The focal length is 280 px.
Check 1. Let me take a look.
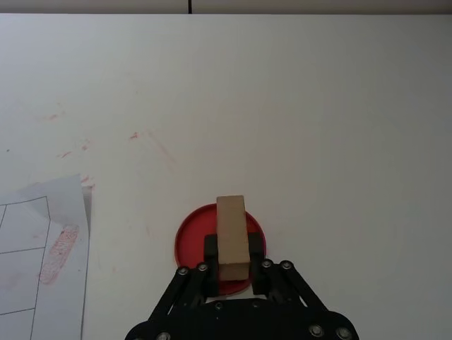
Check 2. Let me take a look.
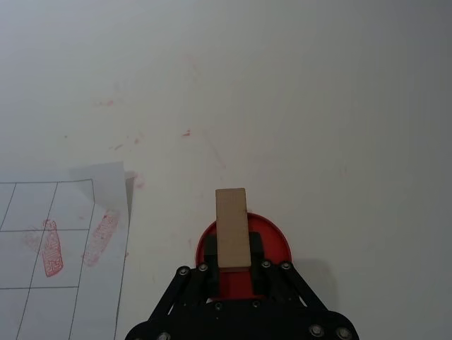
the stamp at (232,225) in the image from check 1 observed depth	17 centimetres
